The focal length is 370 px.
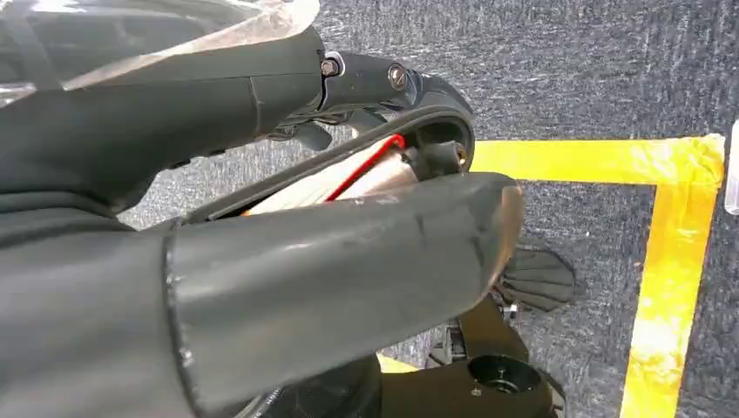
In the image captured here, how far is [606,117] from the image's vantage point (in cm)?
52.2

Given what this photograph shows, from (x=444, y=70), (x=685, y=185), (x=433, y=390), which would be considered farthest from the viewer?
(x=444, y=70)

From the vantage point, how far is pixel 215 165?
3.300 ft

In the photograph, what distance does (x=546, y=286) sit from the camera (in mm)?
576

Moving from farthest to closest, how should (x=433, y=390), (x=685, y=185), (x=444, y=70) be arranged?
(x=444, y=70) > (x=685, y=185) > (x=433, y=390)

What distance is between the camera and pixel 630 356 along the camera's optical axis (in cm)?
53.5

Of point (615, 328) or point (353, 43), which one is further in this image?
point (353, 43)

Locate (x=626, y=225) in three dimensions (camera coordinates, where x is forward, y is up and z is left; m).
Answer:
(0.522, -0.020, -0.352)

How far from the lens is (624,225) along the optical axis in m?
0.52

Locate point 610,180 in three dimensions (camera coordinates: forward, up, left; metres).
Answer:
(0.527, 0.043, -0.333)

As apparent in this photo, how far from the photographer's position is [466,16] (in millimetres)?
611

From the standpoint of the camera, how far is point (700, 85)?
467mm

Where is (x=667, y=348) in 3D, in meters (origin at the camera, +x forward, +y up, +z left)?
(0.510, -0.191, -0.402)

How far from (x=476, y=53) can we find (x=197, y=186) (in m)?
0.83

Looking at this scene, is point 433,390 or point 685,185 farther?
point 685,185

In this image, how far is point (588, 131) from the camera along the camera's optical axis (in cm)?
53.6

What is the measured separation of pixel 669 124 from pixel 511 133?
203mm

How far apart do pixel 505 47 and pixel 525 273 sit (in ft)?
1.18

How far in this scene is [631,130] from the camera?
50.8cm

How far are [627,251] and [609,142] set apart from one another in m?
0.16

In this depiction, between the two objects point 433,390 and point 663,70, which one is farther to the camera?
point 663,70

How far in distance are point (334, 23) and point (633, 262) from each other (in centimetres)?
67.6

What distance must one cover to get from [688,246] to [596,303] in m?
0.14
